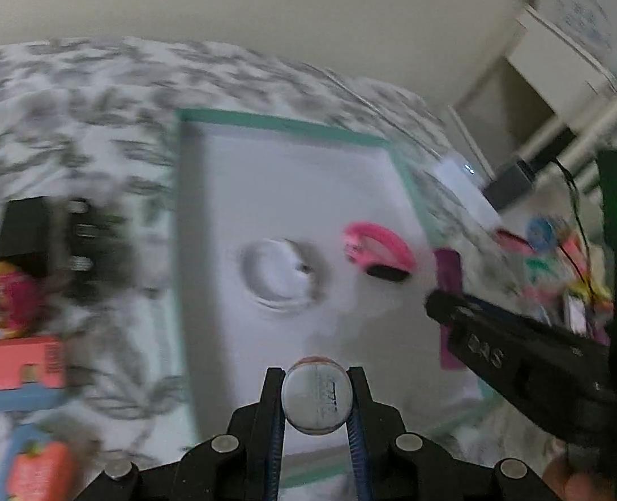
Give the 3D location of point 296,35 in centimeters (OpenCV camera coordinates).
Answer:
(-1.7, -31.9, 44.2)

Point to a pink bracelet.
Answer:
(378, 251)

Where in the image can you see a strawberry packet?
(33,482)

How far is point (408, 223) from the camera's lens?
0.34 metres

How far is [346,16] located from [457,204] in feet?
1.04

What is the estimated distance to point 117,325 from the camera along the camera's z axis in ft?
0.63

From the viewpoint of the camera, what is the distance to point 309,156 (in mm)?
340

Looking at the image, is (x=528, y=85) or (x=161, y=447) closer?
(x=161, y=447)

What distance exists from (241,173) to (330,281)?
12.0cm

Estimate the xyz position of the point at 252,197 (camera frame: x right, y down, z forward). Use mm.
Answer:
(-46, -45, 285)

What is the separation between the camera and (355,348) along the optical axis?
0.805 feet

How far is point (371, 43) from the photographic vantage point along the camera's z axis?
474 millimetres

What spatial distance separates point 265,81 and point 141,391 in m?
0.37

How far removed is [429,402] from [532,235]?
36.9 cm

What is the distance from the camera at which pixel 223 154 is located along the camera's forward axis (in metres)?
0.30

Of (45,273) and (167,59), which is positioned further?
(167,59)

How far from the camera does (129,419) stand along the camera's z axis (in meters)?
0.17

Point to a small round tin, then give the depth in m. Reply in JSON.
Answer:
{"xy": [316, 398], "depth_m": 0.097}

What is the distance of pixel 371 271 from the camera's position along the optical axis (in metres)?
0.28

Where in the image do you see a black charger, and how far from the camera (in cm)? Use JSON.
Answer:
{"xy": [29, 234], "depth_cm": 16.8}

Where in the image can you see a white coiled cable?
[281, 271]

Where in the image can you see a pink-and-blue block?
(14, 372)

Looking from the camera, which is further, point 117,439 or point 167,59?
point 167,59
